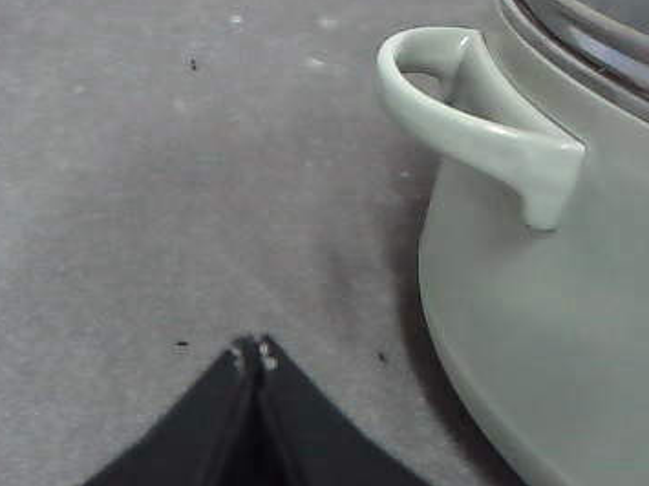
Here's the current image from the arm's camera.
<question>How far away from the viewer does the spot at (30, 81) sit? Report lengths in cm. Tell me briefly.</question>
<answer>The camera is 46.0 cm from the spot at (30, 81).</answer>
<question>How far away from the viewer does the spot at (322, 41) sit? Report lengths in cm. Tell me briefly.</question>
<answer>The camera is 55.0 cm from the spot at (322, 41).</answer>
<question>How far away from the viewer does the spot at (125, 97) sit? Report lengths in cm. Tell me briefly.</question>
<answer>The camera is 45.5 cm from the spot at (125, 97).</answer>
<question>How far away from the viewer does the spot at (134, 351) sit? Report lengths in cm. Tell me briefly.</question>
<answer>The camera is 29.7 cm from the spot at (134, 351).</answer>
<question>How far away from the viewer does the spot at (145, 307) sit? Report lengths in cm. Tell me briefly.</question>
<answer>The camera is 31.6 cm from the spot at (145, 307).</answer>
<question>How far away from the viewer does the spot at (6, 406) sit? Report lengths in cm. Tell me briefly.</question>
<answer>The camera is 27.0 cm from the spot at (6, 406).</answer>
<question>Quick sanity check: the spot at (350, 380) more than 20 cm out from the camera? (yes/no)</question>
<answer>Yes</answer>
